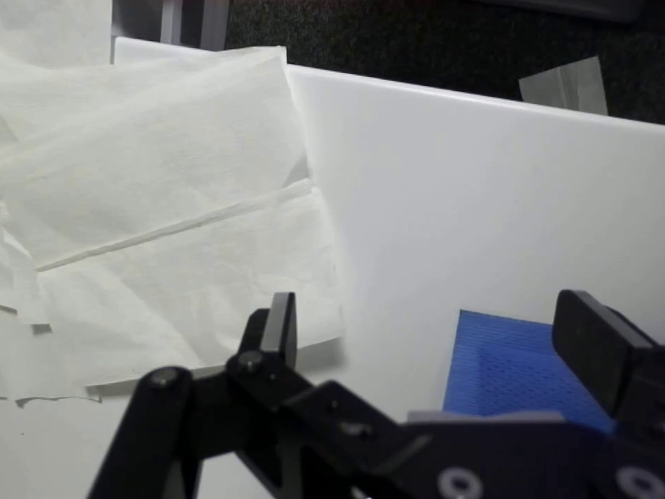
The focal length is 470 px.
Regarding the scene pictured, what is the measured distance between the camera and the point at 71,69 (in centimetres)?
27.6

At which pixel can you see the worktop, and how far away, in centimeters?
[432, 208], 24.5 centimeters

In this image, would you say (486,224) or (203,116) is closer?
(486,224)

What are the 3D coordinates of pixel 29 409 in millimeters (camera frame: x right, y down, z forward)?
(-223, 118, 348)

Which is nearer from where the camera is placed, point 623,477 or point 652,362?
point 623,477

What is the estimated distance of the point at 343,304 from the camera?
26.9cm

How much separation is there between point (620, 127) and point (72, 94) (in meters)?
0.293

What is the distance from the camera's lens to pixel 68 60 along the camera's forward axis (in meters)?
0.276

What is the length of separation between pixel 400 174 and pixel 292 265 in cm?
7.6

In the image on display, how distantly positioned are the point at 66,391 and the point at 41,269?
0.294 feet

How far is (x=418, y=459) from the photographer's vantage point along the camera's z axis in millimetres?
77

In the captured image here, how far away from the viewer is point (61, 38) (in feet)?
0.891

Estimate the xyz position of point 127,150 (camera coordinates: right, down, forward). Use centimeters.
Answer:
(-12.1, -5.9, 27.9)

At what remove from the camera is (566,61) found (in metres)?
1.004

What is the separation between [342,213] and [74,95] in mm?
174

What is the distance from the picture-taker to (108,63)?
271 millimetres

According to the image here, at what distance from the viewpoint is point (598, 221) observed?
227mm

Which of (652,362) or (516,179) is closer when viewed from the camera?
(652,362)
